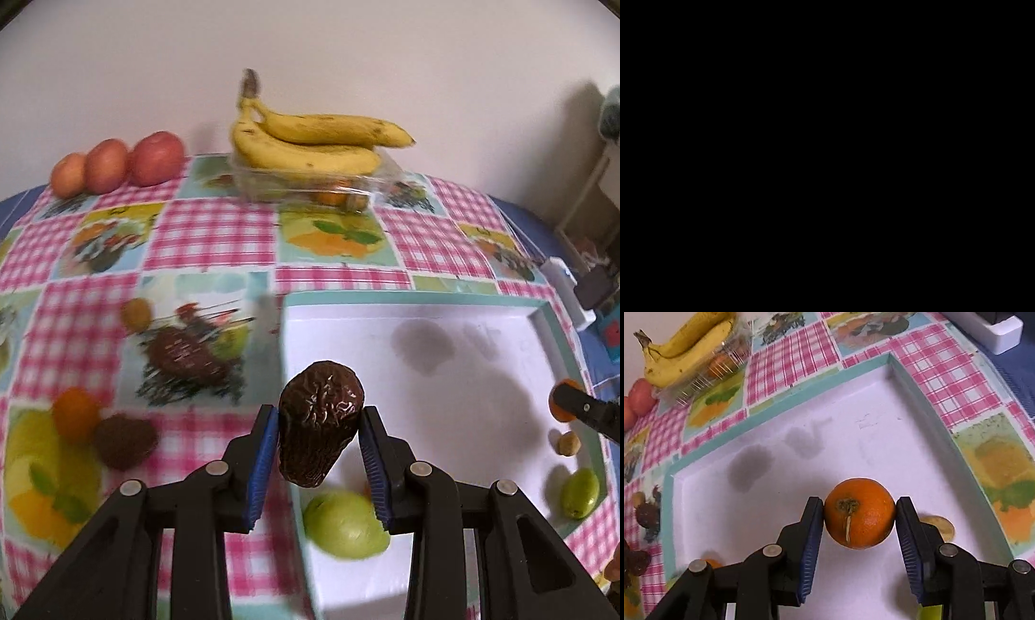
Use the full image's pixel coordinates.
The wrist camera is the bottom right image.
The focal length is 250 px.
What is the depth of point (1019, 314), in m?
0.25
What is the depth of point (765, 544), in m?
0.19
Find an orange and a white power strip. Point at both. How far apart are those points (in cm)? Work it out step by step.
Orange: pixel (860, 518), depth ≈ 10.1 cm
White power strip: pixel (977, 321), depth ≈ 22.3 cm
Gap in the image plane ≈ 20.4 cm
Depth gap = 22.3 − 10.1 = 12.2 cm
Straight-line distance = √(gap in the image plane² + depth gap²) = √(20.4² + 12.2²) = 23.8 cm
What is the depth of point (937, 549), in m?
0.08
